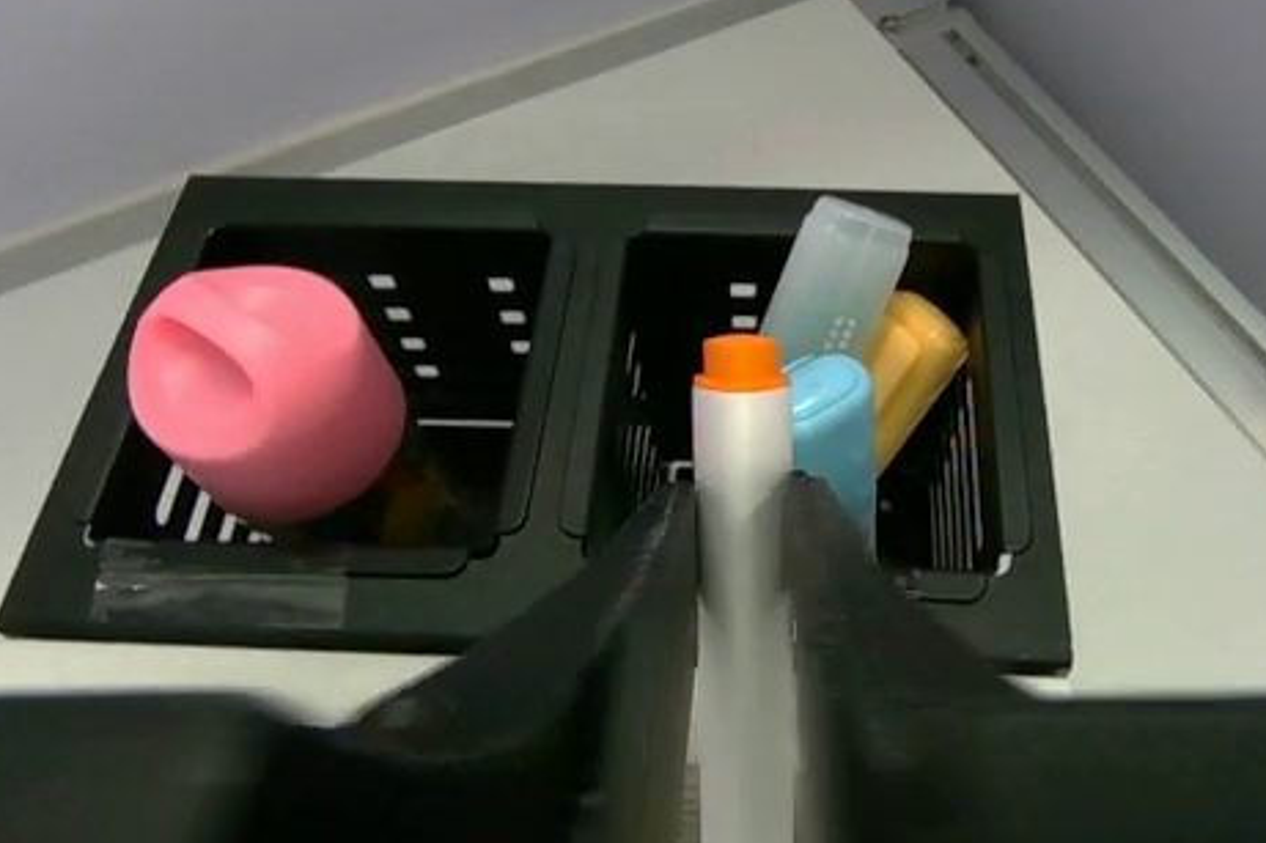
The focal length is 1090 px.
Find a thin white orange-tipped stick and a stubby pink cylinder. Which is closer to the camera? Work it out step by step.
Thin white orange-tipped stick: at (745, 663), depth ≈ 14.0 cm
Stubby pink cylinder: at (265, 391), depth ≈ 18.4 cm
Depths: 14.0 < 18.4
Closer to the camera: thin white orange-tipped stick
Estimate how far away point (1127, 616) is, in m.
0.32
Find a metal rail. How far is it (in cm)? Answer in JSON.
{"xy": [1215, 333], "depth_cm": 39.4}
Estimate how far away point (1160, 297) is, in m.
0.40
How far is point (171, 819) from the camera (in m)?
0.03
